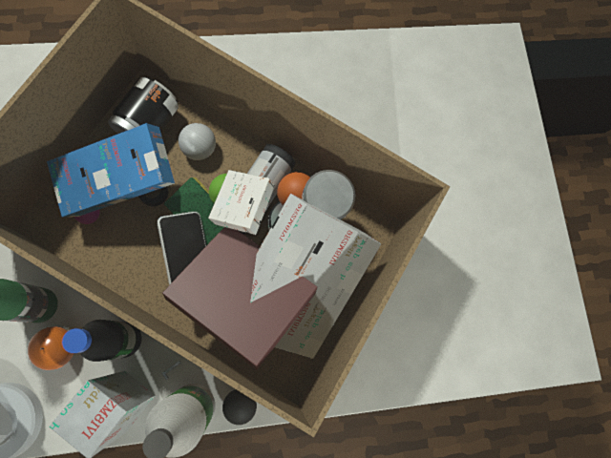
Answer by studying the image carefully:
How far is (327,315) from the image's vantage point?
77.6cm

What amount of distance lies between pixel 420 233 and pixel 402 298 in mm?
235

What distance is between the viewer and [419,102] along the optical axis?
990 millimetres

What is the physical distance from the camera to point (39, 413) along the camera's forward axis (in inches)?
30.93

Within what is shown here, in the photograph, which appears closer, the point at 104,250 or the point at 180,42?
the point at 180,42

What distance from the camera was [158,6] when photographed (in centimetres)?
183.2

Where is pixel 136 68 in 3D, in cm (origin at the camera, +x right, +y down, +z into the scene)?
(-32.2, -30.8, 92.9)

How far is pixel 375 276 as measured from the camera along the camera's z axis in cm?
84.7

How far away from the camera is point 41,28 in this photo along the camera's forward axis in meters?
1.768

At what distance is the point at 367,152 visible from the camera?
2.458 feet

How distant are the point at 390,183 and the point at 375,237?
14.5 cm

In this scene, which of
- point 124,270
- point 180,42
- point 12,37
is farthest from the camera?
point 12,37

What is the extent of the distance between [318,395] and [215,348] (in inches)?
8.72

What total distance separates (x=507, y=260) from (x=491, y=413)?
3.005 feet

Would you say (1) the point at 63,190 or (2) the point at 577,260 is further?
(2) the point at 577,260

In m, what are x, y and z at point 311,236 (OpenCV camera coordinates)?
(0.009, 0.010, 0.706)

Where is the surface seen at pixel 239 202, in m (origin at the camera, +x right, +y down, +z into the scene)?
(-0.098, -0.039, 0.720)

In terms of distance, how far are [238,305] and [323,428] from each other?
3.377 feet

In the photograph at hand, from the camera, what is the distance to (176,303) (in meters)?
0.690

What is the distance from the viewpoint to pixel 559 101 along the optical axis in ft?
5.071

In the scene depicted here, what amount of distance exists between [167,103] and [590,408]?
1.679 meters

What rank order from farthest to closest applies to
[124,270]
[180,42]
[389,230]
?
[389,230] > [124,270] > [180,42]
